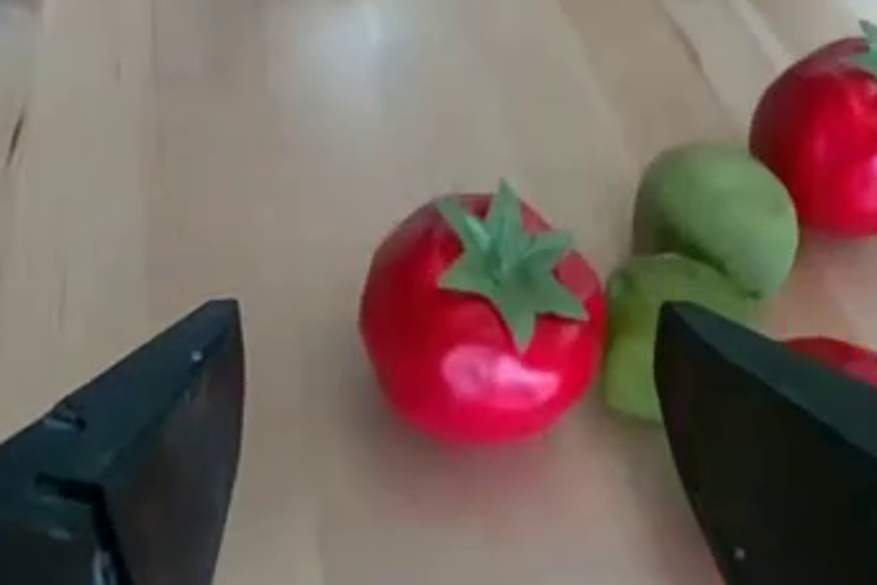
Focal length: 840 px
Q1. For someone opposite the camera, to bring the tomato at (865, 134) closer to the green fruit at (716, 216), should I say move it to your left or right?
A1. right

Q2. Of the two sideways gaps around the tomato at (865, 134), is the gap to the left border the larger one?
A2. yes

